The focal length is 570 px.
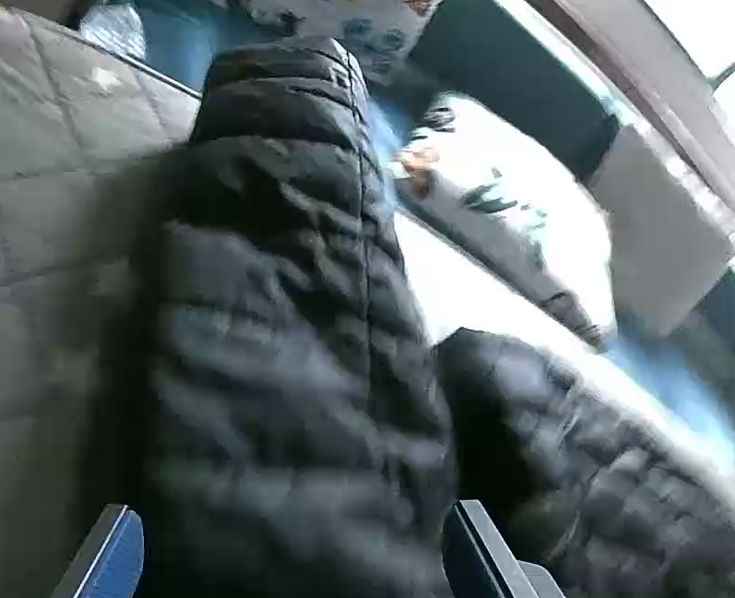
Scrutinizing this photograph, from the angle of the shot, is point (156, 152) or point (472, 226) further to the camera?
point (472, 226)

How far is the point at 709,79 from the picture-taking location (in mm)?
2169

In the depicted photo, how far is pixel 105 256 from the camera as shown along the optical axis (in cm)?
25.3

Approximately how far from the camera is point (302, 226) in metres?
0.251

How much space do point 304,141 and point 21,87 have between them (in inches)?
6.89

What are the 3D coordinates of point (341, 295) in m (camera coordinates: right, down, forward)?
(-0.011, -0.001, 0.237)

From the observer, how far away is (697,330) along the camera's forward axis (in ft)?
6.561

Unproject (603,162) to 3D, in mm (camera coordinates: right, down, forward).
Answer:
(756, -440, 1657)

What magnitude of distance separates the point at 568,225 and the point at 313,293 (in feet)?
4.347

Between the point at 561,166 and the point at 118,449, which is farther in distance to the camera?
the point at 561,166

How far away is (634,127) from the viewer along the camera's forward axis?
1604 mm

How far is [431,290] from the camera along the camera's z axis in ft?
1.344

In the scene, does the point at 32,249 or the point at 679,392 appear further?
the point at 679,392

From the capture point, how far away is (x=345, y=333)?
0.750 ft

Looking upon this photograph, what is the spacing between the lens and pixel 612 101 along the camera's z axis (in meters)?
1.632

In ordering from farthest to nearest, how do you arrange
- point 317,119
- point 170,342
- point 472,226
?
point 472,226 → point 317,119 → point 170,342

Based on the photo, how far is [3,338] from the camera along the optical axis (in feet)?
0.654

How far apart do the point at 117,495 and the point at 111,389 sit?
0.047m

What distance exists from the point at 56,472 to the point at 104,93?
0.779 feet

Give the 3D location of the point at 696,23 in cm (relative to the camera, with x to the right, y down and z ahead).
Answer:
(153.2, -127.5, 203.6)

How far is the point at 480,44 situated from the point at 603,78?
0.515 m

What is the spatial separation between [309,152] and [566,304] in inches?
44.50

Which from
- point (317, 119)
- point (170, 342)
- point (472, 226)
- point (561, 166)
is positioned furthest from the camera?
point (561, 166)
